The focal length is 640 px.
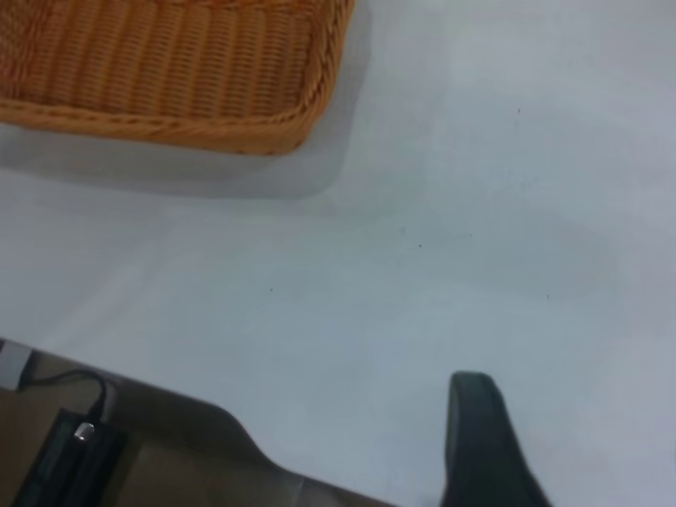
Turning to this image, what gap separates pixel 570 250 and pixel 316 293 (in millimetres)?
179

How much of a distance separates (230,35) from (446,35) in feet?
0.565

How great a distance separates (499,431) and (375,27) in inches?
18.74

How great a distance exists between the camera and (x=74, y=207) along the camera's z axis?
47.9 cm

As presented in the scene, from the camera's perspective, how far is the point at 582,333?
42.8 centimetres

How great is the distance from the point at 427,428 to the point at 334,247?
13.8 cm

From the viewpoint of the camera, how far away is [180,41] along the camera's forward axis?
1.692ft

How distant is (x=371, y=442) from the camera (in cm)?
41.0

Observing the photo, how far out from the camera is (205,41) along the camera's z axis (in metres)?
0.514

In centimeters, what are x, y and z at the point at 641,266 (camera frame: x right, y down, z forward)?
(21.1, 0.6, 44.3)

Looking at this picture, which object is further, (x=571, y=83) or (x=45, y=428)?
(x=45, y=428)

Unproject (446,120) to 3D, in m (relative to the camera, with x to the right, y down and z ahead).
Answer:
(0.087, -0.105, 0.491)

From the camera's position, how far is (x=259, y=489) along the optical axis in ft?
3.849

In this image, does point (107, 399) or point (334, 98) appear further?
point (107, 399)

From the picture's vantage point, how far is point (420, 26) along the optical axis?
1.718 feet

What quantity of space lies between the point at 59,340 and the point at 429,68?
0.341m

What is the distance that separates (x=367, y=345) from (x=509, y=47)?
267mm

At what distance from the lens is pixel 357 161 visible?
482mm

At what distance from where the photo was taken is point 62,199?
0.482m

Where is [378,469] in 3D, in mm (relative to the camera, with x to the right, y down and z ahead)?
(29, 132, 404)

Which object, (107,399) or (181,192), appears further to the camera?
(107,399)
